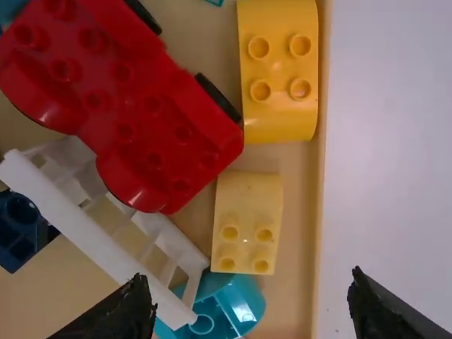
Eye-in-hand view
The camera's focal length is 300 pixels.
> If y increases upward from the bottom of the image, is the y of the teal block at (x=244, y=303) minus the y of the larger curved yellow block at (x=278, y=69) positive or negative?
negative
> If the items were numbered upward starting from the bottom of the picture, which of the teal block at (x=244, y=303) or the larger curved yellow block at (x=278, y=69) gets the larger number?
the larger curved yellow block
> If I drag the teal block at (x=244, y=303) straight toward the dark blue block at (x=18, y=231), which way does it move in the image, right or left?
left
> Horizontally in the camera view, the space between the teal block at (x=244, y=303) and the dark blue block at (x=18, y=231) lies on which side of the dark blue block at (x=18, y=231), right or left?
right
